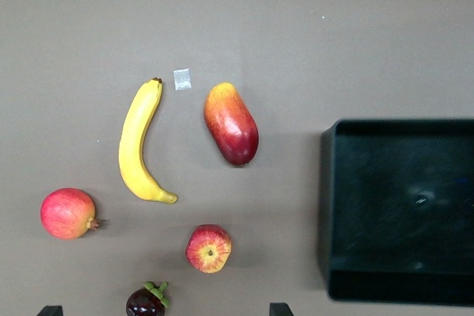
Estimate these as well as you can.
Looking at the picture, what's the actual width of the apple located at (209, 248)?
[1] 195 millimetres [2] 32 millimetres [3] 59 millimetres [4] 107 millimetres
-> [3] 59 millimetres
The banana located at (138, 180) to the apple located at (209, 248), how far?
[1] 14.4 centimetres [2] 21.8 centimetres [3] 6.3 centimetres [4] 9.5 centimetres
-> [1] 14.4 centimetres
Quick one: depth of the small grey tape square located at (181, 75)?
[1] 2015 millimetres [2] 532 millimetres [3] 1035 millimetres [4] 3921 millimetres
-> [2] 532 millimetres
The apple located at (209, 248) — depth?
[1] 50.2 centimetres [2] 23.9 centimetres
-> [1] 50.2 centimetres
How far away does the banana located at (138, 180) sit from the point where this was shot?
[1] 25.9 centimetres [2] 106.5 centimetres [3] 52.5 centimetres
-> [3] 52.5 centimetres
